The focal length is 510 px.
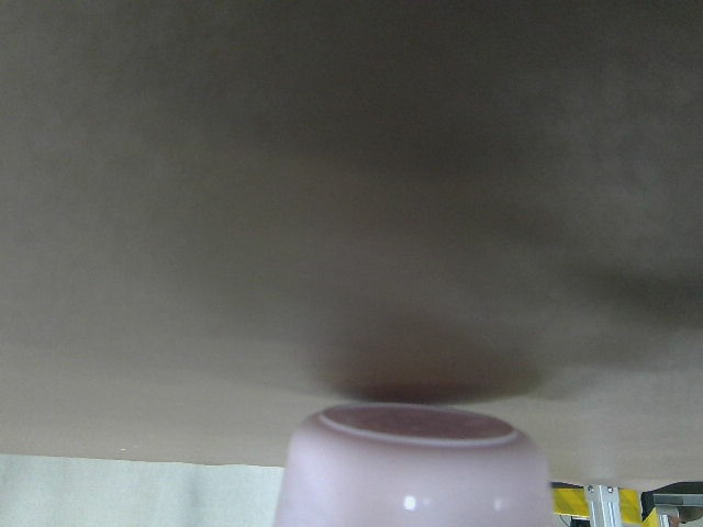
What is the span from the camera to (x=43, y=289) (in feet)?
0.20

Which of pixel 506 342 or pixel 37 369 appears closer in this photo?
pixel 506 342

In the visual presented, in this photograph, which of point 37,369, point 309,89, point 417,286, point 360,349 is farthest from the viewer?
point 37,369

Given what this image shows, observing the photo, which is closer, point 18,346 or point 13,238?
point 13,238

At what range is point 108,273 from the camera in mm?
57

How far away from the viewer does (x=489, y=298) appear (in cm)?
6.1

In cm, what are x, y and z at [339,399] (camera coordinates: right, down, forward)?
(-0.3, 3.4, 12.9)

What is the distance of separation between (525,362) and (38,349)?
86mm

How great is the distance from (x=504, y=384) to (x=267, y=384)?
2.03 inches

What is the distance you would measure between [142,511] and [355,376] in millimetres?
1169

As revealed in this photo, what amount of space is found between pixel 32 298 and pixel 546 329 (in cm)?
6.9

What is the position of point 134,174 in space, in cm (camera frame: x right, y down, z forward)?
(-1.7, -0.7, 3.9)

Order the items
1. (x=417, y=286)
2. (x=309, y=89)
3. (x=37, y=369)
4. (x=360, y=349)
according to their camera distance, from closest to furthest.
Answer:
1. (x=309, y=89)
2. (x=417, y=286)
3. (x=360, y=349)
4. (x=37, y=369)

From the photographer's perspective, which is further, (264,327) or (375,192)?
(264,327)

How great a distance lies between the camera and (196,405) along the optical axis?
15.0 centimetres

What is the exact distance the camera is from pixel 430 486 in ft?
0.29

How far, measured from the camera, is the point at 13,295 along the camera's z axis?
0.213ft

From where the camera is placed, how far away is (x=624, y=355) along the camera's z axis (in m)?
0.08

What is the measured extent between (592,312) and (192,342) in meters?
0.06

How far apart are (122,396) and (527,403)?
0.11 metres

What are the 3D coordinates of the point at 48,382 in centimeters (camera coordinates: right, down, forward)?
(-7.2, 2.8, 12.1)

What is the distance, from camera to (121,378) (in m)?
0.11

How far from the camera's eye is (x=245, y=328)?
0.07m
